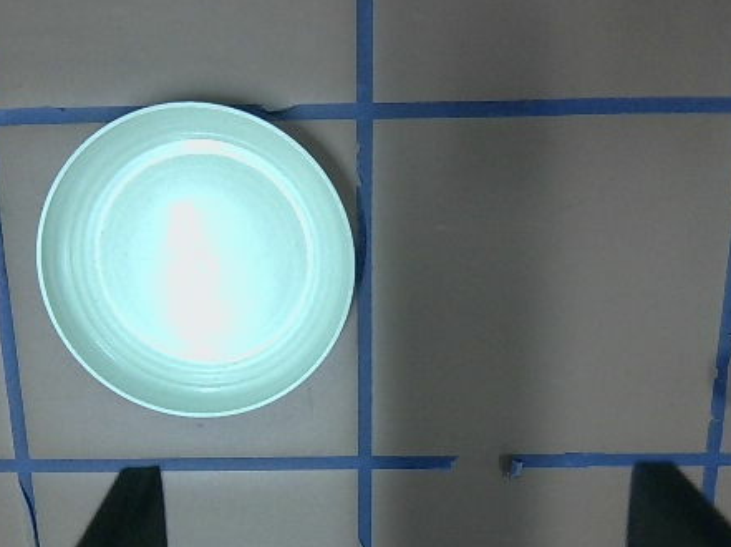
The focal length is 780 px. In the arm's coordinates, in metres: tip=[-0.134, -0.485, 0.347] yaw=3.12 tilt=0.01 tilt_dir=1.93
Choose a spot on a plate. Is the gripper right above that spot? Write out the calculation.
Plate: at (196, 259)
Going straight down, the gripper lands at: (368, 243)
Offset right in the image ~ -0.109 m
Offset up in the image ~ -0.008 m
Image right, in the arm's axes = (cos(yaw), sin(yaw)) = (cos(3.12), sin(3.12)) = (-1.000, 0.022)
Image up, in the arm's axes = (-sin(yaw), cos(yaw)) = (-0.022, -1.000)
Move = offset right * image right + offset up * image up = -0.109 * (-1.000, 0.022) + (-0.008) * (-0.022, -1.000) = (0.109, 0.006) m
Goal = tip + move = (-0.134, -0.485) + (0.109, 0.006) = (-0.025, -0.479) m
Distance to move = sqrt(0.109**2 + 0.006**2) = 0.109 m
Lined up (within 0.02 m)? 0.109 >= 0.02, so no
